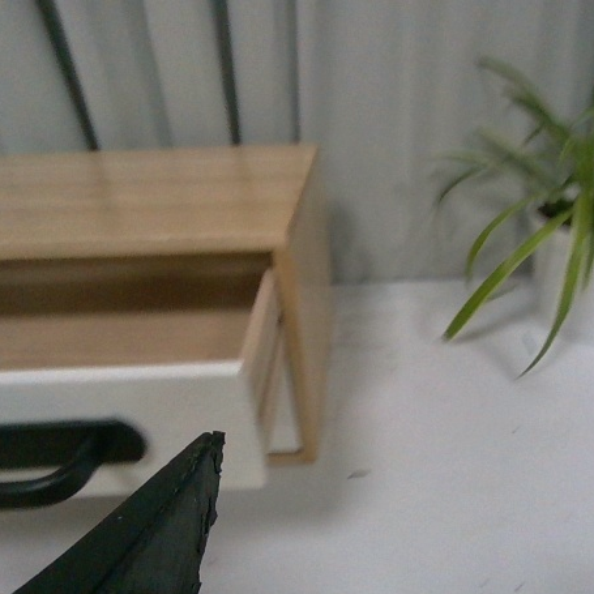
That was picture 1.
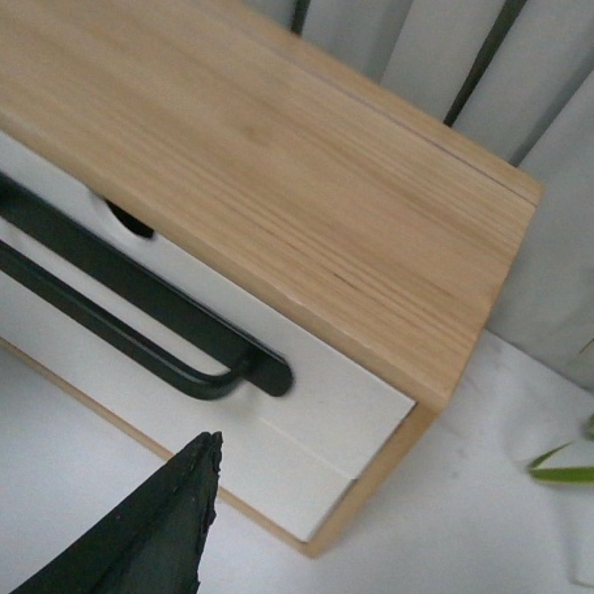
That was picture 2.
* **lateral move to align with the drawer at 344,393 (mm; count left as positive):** 20
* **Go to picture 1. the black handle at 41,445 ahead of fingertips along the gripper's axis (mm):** 106
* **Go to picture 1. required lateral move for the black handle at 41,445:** left
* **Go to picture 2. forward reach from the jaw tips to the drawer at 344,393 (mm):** 118
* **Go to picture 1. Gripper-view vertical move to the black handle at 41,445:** down
